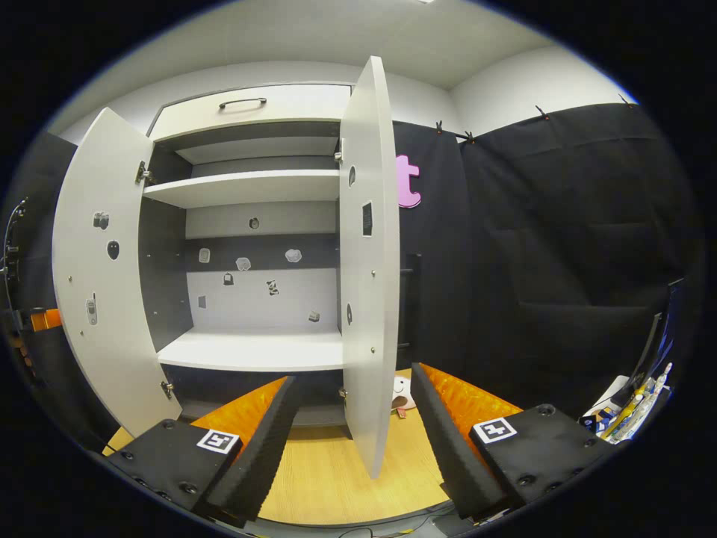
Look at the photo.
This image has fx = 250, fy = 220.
<question>From this vantage point, how far off is the white shoe cabinet at (x=257, y=186)? Reply in plain English.</question>
<answer>Depth: 0.478 metres.</answer>
<question>Please report the distance between the lens and the spot at pixel (x=318, y=432). Reply in plain English.</question>
<answer>Close to 0.561 metres.</answer>
<question>distance from camera to the spot at pixel (x=322, y=412)? Reply in plain English.</question>
<answer>The depth is 0.542 metres.</answer>
